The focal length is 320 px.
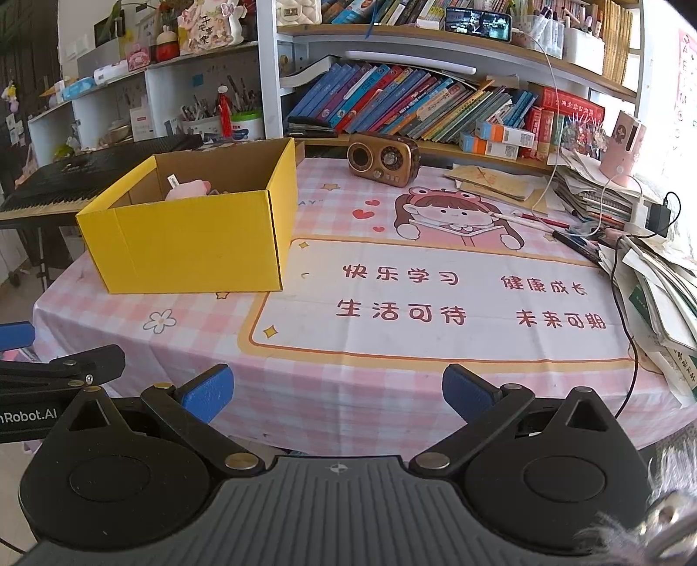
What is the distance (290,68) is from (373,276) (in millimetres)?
762

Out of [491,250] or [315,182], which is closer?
[491,250]

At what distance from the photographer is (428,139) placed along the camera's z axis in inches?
29.02

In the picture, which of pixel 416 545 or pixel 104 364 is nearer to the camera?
pixel 416 545

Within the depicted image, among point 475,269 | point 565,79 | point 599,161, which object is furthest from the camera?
point 565,79

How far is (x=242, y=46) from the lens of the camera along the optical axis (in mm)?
630

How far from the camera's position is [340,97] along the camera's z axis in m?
0.709

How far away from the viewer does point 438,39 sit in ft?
1.822

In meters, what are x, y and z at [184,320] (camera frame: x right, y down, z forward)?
(-0.162, 0.033, 0.319)

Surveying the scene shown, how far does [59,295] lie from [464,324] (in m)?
0.543

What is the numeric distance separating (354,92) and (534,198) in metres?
0.489

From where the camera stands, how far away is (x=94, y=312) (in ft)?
1.068

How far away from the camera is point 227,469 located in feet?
0.172

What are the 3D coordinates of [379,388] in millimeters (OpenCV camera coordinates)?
(35, 83, 263)

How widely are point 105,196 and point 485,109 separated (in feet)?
2.651

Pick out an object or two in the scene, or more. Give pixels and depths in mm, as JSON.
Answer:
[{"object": "small brown retro radio", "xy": [384, 158], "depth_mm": 563}]

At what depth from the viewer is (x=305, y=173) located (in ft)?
2.106

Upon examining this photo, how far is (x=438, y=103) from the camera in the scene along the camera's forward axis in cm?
68.0
